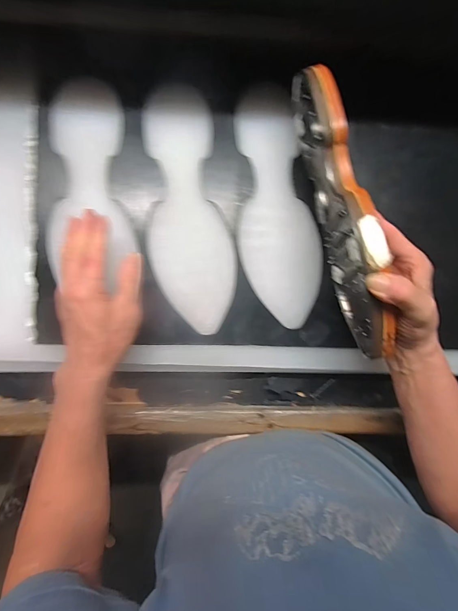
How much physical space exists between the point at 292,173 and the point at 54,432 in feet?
1.300

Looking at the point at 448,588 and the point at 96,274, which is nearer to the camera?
the point at 448,588

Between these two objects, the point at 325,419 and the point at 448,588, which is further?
the point at 325,419

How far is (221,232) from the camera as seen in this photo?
14.77 inches

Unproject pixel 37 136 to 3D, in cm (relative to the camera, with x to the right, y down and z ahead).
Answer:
(-22.0, -19.2, 36.4)

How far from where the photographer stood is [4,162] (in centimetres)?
36.9

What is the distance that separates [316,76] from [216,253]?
0.645 ft

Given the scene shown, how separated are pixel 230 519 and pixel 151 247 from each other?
11.38 inches

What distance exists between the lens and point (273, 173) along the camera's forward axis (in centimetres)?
38.8

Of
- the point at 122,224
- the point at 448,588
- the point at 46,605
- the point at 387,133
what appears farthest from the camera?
the point at 387,133

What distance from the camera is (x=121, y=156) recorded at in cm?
37.1

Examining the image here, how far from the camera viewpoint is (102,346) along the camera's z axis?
295 mm

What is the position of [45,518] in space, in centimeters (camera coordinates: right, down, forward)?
(-17.4, 20.2, 27.7)

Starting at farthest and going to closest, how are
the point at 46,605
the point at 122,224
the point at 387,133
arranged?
the point at 387,133 > the point at 122,224 > the point at 46,605

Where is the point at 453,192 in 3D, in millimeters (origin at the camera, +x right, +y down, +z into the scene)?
(291, -144, 410)

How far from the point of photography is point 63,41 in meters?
0.383

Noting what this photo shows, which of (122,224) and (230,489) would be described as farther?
(122,224)

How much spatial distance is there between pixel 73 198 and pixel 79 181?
0.073 feet

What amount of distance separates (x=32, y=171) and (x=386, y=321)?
1.363ft

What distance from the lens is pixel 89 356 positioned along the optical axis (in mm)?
290

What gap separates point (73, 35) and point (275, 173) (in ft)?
0.949

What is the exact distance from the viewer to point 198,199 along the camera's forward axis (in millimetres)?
375

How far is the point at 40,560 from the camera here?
0.271 metres
